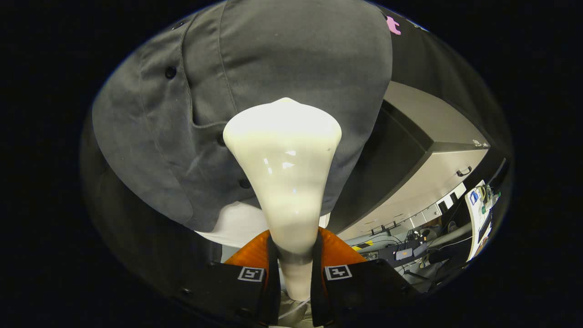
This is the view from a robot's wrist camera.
* **the garment steamer at 284,182 range from camera:** 0.11 m
* **the grey shirt at 255,68 camera depth:** 0.09 m
* **the surface at 260,258 camera distance:** 0.09 m
* **the surface at 407,138 depth estimate:** 0.12 m
* **range to the surface at 272,85:** 0.11 m
* **range delta the surface at 389,169 minus the surface at 264,261:** 0.08 m
* **camera depth of the surface at 194,79:** 0.08 m
